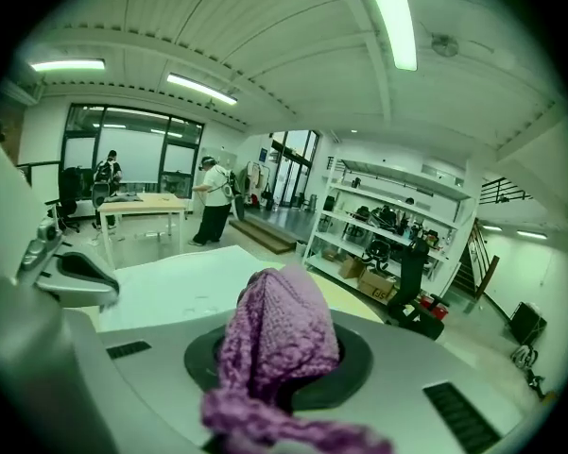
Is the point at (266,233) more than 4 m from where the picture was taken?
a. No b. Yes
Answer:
a
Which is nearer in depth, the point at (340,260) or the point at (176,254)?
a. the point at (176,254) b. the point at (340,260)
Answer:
a
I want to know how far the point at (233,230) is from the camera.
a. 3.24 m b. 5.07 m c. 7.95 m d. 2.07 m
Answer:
a
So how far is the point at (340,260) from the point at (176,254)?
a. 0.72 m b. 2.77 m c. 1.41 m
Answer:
b
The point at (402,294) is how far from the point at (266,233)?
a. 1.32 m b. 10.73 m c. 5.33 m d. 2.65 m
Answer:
d
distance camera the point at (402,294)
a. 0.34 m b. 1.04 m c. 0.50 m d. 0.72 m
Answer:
b
